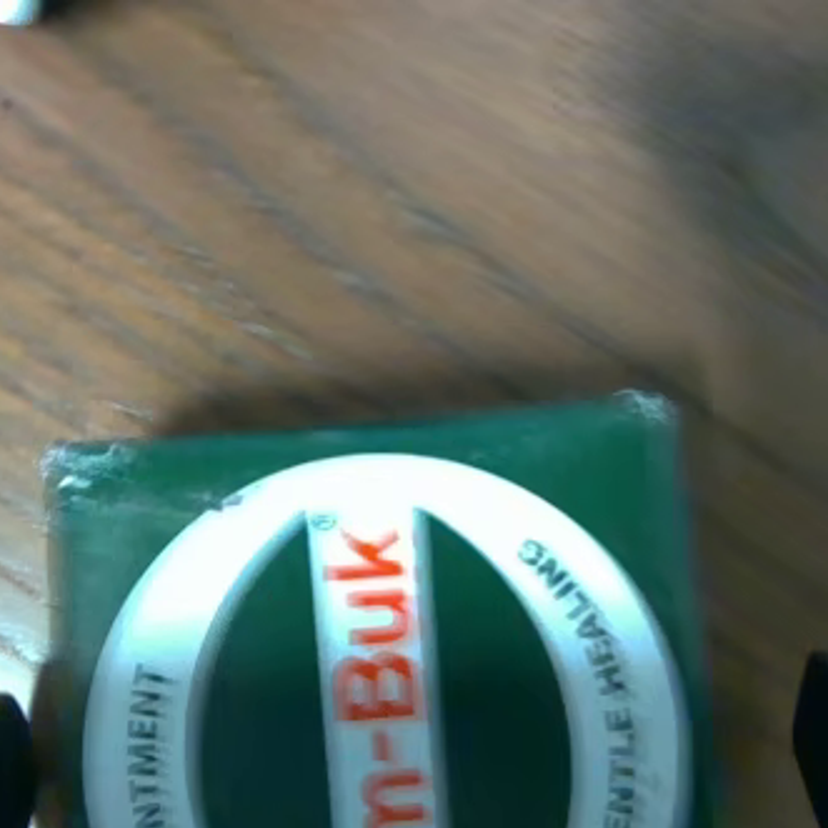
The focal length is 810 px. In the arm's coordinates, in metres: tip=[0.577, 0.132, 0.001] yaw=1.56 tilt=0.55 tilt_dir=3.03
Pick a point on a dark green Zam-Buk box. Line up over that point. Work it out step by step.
Dark green Zam-Buk box: at (383, 716)
Spot straight below the gripper: (384, 744)
Error right in the picture ≈ -0.001 m
Error up in the picture ≈ 0.007 m
Picture right, in the arm's axes = (cos(yaw), sin(yaw)) = (cos(1.56), sin(1.56)) = (0.011, 1.000)
Picture up, in the arm's axes = (-sin(yaw), cos(yaw)) = (-1.000, 0.011)
Move = error right × picture right + error up × picture up = -0.001 × (0.011, 1.000) + 0.007 × (-1.000, 0.011) = (-0.007, -0.001) m
Goal = tip + move = (0.577, 0.132) + (-0.007, -0.001) = (0.570, 0.131) m
Distance to move = √((-0.007)² + (-0.001)²) = 0.007 m
Lined up already (within 0.02 m)? 0.007 < 0.02, so yes
